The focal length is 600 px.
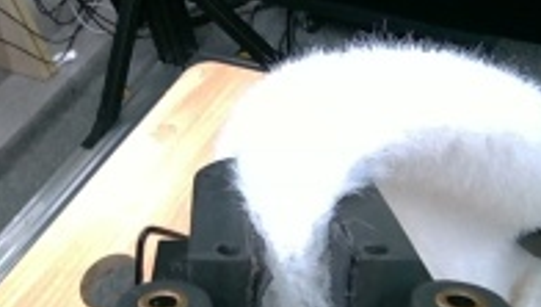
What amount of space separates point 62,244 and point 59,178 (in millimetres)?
943

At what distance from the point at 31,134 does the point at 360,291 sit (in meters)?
1.528

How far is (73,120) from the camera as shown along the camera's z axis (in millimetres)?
1489

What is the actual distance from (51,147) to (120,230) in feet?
3.447

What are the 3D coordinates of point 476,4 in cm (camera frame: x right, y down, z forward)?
(43.7, -31.9, 134.0)

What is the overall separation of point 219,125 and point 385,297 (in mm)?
464

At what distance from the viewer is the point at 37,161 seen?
140.6 centimetres

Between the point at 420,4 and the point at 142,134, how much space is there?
1.028m

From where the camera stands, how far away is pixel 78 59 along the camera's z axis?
1.667 m

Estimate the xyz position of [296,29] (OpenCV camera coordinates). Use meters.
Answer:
(0.067, -0.335, 1.648)

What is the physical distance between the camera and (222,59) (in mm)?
1653

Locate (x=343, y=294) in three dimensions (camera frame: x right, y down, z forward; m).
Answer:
(0.010, 0.020, 0.084)

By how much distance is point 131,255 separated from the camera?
1.479 ft

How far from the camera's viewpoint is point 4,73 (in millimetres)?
1673

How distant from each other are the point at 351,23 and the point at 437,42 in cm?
21.8

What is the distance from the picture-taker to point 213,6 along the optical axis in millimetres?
1412

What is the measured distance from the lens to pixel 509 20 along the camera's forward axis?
1.331 metres

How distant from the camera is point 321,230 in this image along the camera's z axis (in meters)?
0.092
